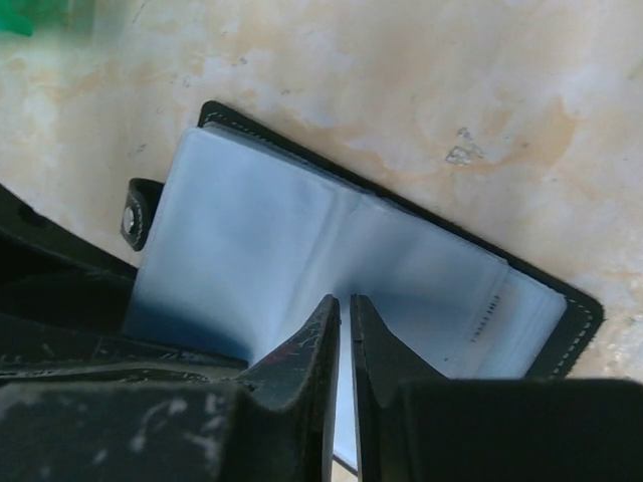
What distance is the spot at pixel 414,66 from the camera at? 14.0 centimetres
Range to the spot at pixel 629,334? 12.3 centimetres
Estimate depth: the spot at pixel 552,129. 12.4 centimetres
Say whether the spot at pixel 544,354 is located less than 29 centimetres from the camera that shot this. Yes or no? yes
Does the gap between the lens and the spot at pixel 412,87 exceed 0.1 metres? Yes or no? yes
